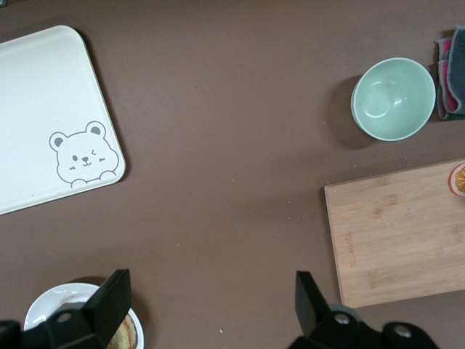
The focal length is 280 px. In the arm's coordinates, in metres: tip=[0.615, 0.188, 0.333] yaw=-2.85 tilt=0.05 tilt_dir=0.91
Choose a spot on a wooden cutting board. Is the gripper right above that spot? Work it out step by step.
Wooden cutting board: at (397, 222)
Where the gripper would land: (234, 181)
Offset right in the image: about 0.283 m
Offset up in the image: about -0.071 m
Image right, in the arm's axes = (cos(yaw), sin(yaw)) = (cos(-2.85), sin(-2.85)) = (-0.958, -0.287)
Image up, in the arm's axes = (-sin(yaw), cos(yaw)) = (0.287, -0.958)
Move = offset right * image right + offset up * image up = 0.283 * (-0.958, -0.287) + (-0.071) * (0.287, -0.958) = (-0.291, -0.013) m
Target = tip + move = (0.615, 0.188) + (-0.291, -0.013) = (0.324, 0.175) m
Length of the move = sqrt((-0.291)^2 + (-0.013)^2) = 0.291 m
Lined up (within 0.02 m)? 0.291 >= 0.02, so no
